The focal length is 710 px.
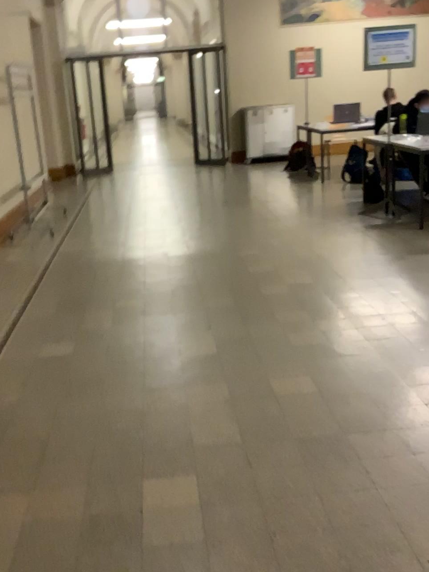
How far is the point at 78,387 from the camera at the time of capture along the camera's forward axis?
358cm

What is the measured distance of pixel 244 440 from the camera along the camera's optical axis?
2.90 m

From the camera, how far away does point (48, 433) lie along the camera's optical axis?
10.2 feet

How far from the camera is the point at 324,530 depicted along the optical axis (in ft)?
7.51

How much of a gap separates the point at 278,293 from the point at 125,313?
40.7 inches

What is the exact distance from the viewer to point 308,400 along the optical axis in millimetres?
3220

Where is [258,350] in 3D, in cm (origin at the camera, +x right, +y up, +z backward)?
(23, -35, -387)

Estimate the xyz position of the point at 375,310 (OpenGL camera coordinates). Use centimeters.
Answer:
(96, -14, -432)

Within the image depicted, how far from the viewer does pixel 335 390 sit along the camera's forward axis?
3295mm

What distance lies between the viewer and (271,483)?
8.44ft

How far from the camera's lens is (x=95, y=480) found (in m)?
2.70

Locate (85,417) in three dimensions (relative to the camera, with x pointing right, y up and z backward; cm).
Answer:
(-59, -59, -324)

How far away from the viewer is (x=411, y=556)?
2134mm
